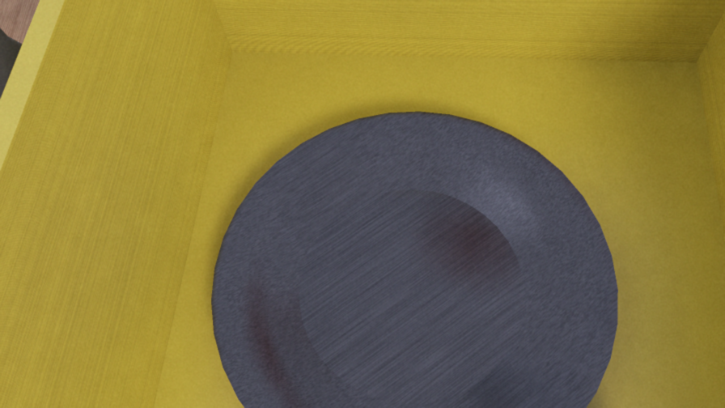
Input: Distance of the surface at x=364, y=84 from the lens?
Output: 55.5 cm.
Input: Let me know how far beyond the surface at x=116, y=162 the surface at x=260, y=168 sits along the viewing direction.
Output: 14.5 cm.
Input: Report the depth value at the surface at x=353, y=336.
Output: 45.6 cm.
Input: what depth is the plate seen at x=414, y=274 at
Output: 47.3 cm.
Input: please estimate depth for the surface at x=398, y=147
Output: 50.9 cm.
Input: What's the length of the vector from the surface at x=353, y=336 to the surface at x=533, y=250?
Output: 13.7 cm.
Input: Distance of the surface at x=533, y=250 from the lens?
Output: 47.0 cm.
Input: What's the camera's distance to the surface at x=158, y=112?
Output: 43.4 cm.
